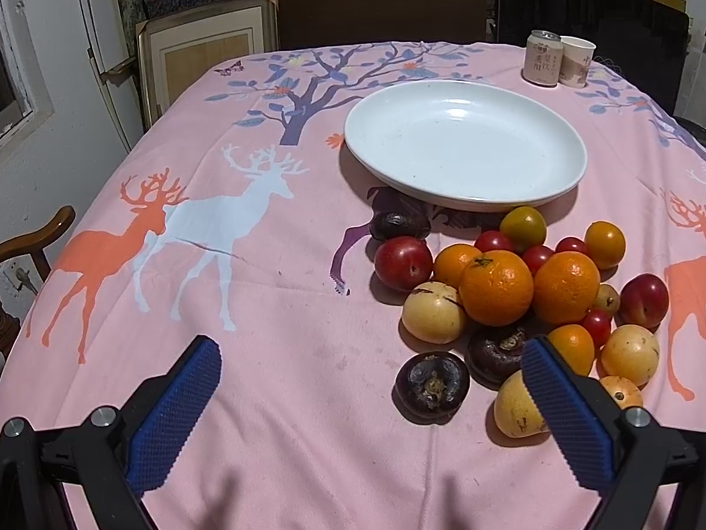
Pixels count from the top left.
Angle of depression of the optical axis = 48°
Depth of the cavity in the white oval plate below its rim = 3 centimetres
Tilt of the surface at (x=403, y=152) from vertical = 88°
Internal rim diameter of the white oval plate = 25 centimetres
